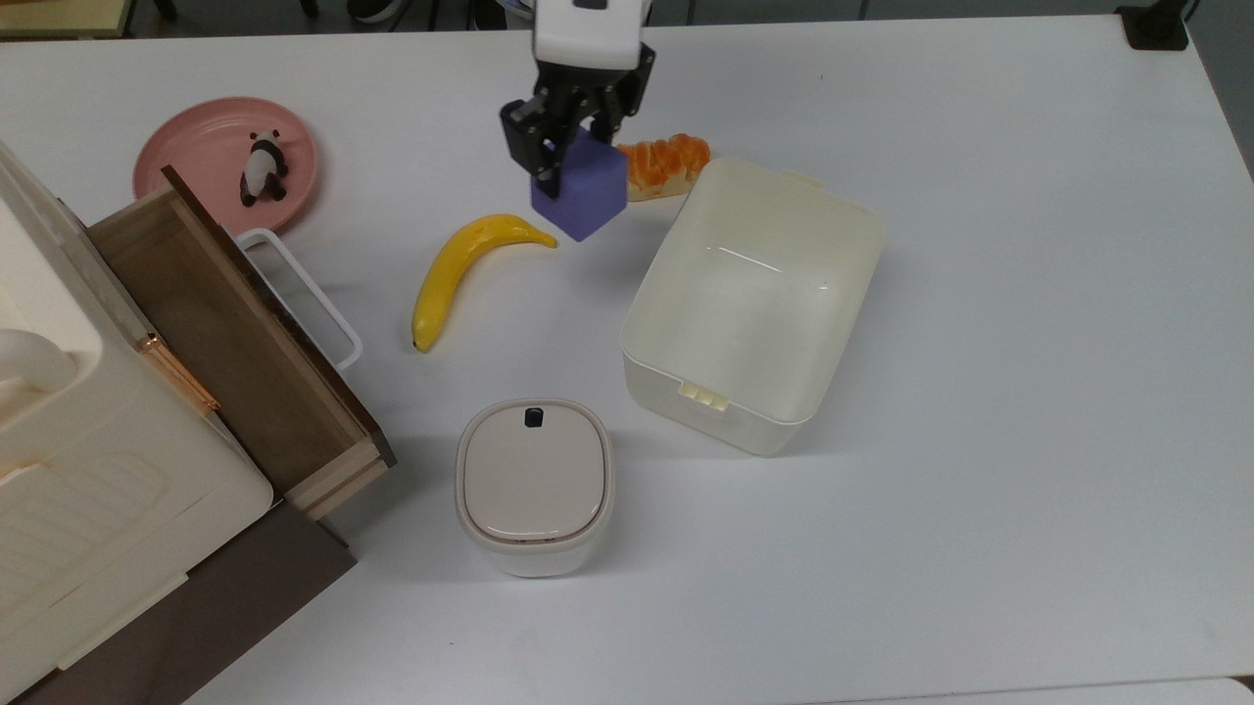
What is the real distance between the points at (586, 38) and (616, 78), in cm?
9.7
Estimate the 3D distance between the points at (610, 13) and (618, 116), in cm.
17.9
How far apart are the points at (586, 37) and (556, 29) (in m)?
0.018
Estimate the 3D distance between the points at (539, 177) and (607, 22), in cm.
19.1
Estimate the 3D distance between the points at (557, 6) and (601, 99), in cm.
14.8
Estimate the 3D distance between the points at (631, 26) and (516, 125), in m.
0.130
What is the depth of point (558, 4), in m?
0.521
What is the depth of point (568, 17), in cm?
52.0
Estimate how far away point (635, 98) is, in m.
0.702
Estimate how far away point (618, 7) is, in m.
0.526
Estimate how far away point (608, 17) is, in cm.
52.3
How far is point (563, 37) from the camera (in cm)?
51.9
